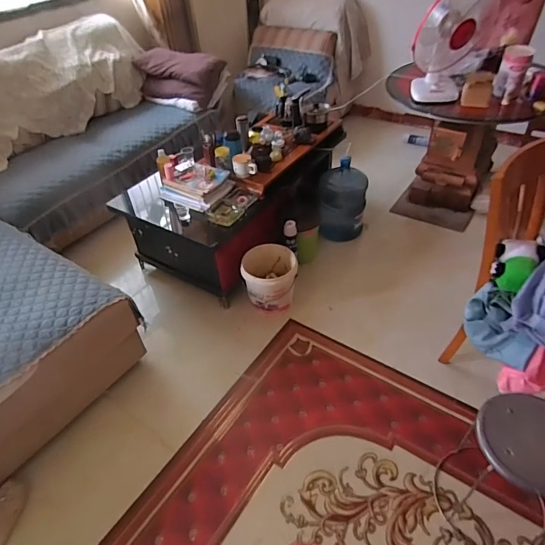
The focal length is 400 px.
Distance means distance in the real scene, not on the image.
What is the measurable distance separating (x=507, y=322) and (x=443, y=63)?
146.3 cm

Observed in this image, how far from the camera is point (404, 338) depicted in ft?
5.851

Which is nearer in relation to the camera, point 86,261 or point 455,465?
point 455,465

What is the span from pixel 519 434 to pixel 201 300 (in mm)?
1402

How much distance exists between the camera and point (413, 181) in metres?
2.571

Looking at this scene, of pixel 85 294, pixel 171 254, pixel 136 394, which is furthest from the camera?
pixel 171 254

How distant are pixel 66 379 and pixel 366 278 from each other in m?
1.473

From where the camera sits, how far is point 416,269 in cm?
215.0

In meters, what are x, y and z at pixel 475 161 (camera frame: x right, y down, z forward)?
(1.158, -0.631, 2.301)

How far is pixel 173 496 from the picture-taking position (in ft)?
4.366

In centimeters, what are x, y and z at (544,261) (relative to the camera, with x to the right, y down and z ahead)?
(83.5, -3.3, 123.1)

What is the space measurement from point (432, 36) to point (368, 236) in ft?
3.346

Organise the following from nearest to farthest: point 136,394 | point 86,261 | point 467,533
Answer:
point 467,533
point 136,394
point 86,261

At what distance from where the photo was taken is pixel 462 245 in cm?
221.0

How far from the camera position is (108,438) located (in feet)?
5.351

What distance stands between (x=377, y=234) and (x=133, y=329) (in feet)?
4.845

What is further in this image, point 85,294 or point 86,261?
point 86,261

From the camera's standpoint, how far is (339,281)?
2097 millimetres

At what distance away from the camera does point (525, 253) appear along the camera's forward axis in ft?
4.168

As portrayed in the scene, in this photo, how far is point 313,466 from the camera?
4.675 feet

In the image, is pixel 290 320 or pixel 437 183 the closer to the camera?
pixel 290 320

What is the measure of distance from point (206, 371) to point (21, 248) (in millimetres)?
1023

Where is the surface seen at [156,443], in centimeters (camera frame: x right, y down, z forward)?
(-49.9, 73.9, 170.1)
